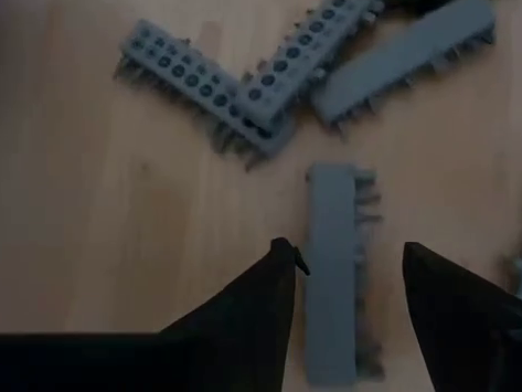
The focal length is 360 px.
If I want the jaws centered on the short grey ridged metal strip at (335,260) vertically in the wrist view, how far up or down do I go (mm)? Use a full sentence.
The gripper's vertical error to the short grey ridged metal strip at (335,260), expressed in its own frame, is 15 millimeters down.
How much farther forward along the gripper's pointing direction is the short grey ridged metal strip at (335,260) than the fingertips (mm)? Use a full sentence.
Projected onto the approach axis, the distance from the fingertips to the short grey ridged metal strip at (335,260) comes to 25 millimeters.
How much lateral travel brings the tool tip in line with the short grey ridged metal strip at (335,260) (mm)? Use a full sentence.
The TCP must translate sideways to align with the short grey ridged metal strip at (335,260), by 2 millimeters to the left.
